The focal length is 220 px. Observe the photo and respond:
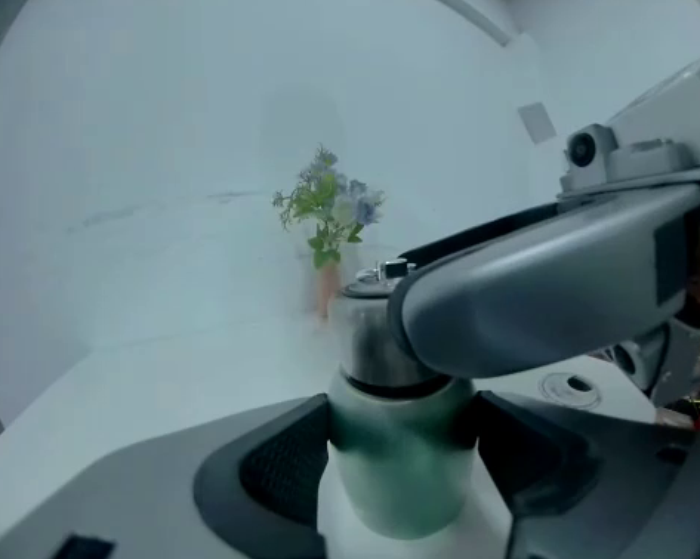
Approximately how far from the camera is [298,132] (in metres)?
0.50

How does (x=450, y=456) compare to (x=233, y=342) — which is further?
(x=233, y=342)

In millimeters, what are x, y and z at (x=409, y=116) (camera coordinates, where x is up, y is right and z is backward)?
(526, 167, -608)

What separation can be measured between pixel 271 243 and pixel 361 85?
20.57 inches

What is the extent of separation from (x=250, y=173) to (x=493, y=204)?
0.87 meters

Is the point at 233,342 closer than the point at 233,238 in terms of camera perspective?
Yes

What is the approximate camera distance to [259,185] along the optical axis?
1.606 feet

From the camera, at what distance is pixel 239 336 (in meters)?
0.43

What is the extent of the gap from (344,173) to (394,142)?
19.9 centimetres

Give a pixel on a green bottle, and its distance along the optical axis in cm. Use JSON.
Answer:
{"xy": [397, 482], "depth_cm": 8.3}

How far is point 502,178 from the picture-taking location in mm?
798

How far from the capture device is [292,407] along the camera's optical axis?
0.10 m

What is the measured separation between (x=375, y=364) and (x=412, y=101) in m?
0.83

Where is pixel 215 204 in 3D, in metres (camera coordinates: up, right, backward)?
(0.162, -0.299, -0.462)

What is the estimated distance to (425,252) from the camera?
10.8 centimetres

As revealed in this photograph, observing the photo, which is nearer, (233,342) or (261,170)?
(233,342)

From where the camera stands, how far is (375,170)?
58.7 centimetres

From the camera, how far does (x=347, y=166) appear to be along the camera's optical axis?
1.832ft
